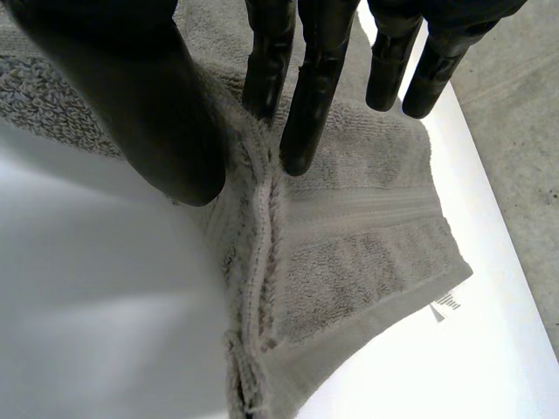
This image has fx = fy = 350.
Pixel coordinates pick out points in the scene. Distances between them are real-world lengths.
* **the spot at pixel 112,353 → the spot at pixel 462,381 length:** 294 mm.
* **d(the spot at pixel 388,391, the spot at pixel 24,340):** 208 mm.
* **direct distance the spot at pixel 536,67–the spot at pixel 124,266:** 681 mm.
